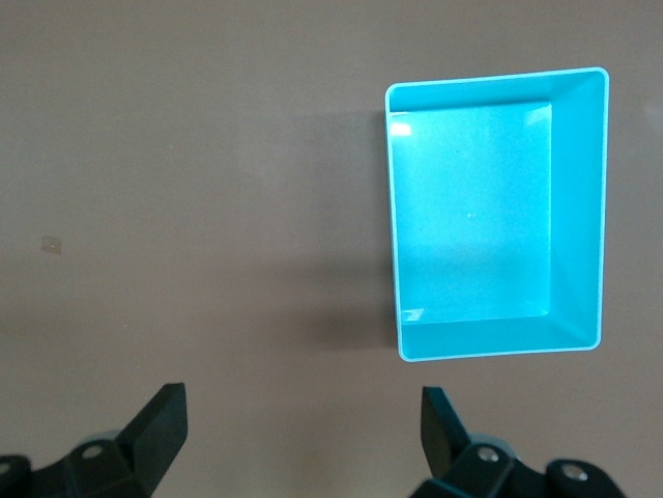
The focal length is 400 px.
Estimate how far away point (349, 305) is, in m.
0.578
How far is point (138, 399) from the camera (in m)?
0.606
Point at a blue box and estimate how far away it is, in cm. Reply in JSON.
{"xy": [498, 156], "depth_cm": 54.3}
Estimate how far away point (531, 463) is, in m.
0.604
